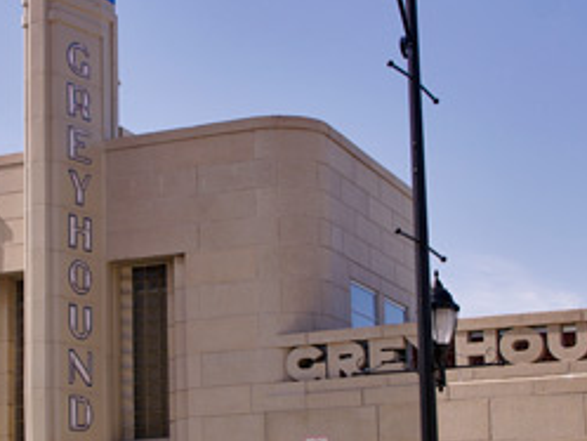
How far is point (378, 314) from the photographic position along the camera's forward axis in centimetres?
2243

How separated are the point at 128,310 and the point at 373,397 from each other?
3.95 metres

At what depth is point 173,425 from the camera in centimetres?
1971

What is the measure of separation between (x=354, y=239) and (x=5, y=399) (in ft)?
18.1

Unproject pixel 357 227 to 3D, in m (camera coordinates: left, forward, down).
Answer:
(-0.90, 21.59, 0.11)

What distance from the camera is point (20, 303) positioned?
21425mm

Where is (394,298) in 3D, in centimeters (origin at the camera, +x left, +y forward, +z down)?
(-155, 2325, 121)

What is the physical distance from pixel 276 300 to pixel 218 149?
2269 millimetres

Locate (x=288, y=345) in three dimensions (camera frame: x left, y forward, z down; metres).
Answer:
(0.06, 19.35, 1.62)

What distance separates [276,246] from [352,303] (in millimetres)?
2103

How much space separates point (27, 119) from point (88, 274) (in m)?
2.26

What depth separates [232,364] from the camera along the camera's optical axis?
19493mm

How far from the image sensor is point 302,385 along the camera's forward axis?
62.7 feet

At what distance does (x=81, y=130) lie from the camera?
20355 millimetres

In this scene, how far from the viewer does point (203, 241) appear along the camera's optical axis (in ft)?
65.8

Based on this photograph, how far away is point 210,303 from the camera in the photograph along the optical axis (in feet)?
65.0

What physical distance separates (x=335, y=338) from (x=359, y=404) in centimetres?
92

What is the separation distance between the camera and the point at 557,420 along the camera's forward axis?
17949 mm
